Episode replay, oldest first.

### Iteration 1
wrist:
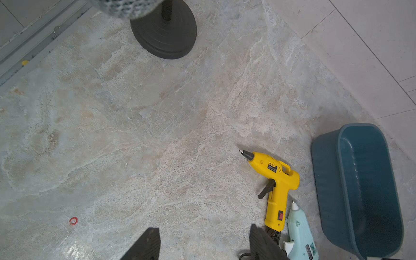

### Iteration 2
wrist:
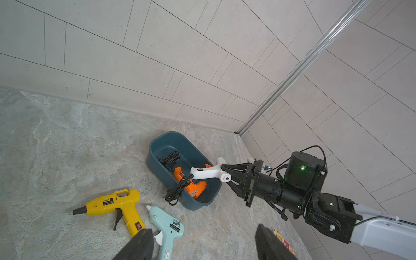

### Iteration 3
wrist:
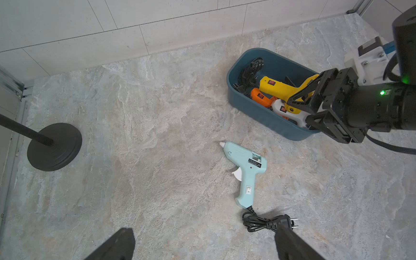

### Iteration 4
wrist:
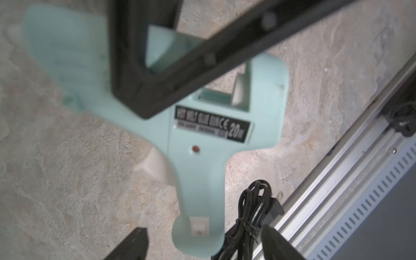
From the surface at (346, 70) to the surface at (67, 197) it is 501 mm.
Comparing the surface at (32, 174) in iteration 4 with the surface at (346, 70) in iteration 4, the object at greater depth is the surface at (346, 70) in iteration 4.
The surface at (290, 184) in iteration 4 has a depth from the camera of 287 mm.
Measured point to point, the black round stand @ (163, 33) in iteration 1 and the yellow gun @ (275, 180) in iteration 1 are 307 mm apart.
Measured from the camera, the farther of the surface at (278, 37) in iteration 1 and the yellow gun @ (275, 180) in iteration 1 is the surface at (278, 37) in iteration 1.
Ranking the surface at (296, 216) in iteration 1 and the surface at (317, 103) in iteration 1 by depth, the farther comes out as the surface at (317, 103) in iteration 1.
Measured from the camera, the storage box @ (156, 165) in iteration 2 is 445 mm away.
